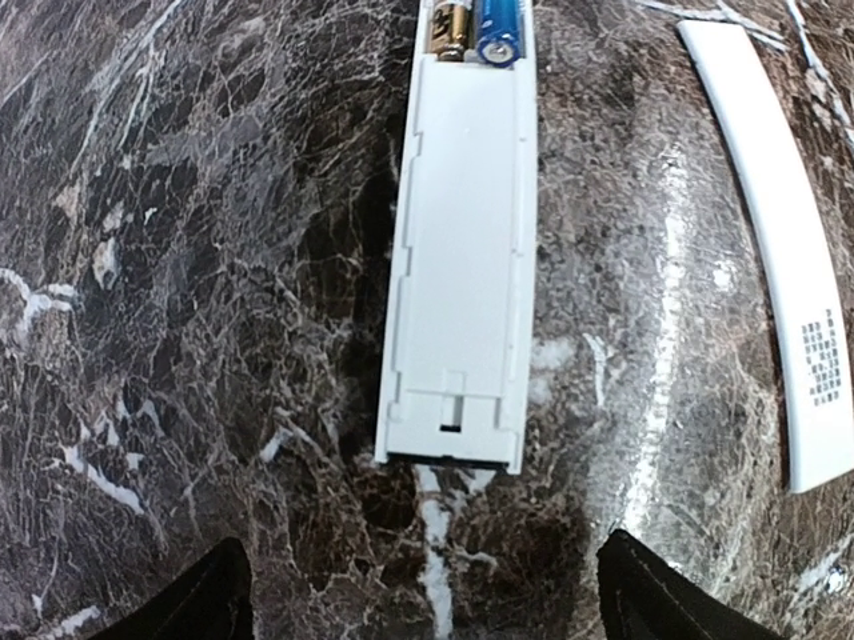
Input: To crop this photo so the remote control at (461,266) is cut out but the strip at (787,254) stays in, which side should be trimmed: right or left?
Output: left
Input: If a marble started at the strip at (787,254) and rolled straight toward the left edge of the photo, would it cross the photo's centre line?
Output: yes
